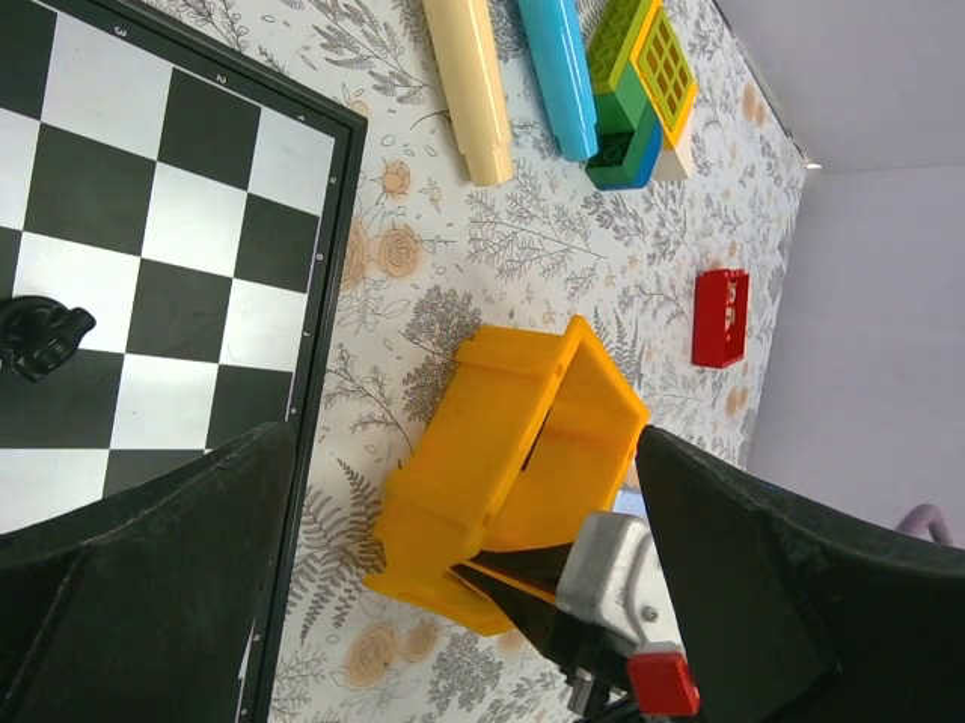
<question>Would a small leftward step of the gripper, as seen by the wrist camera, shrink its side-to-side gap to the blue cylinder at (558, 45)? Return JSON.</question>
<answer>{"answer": "no"}</answer>
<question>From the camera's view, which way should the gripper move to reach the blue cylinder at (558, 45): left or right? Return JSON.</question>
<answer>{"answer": "right"}</answer>
